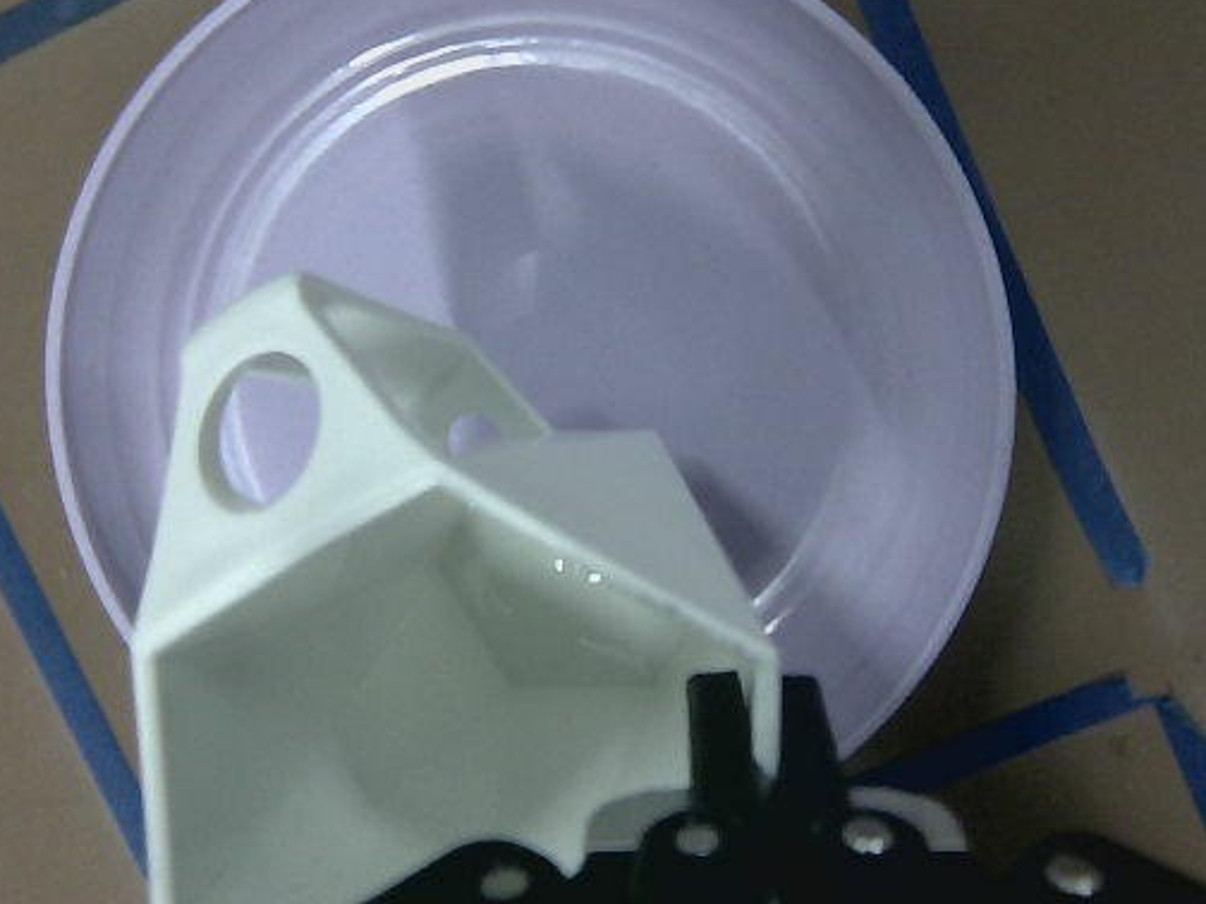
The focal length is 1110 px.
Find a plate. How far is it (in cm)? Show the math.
Position in the image: (563, 127)
Edge pixels: (71, 224), (1012, 374)
Apparent size = √((1012 − 71)² + (374 − 224)²) = 953 px
Physical size ≈ 19.8 cm
Depth = focal length × physical size / apparent size = 1110 × 19.8 / 953 = 23.1 cm
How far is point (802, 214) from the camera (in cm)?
24.2
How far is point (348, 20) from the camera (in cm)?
23.6
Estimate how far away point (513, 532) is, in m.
0.166
